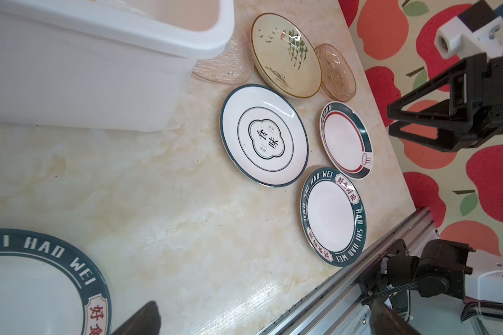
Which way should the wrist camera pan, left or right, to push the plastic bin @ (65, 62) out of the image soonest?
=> right
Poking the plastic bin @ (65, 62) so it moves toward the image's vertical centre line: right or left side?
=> left
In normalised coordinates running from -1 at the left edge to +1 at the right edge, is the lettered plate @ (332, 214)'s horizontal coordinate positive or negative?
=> positive
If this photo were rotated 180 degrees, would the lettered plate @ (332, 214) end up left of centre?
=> yes
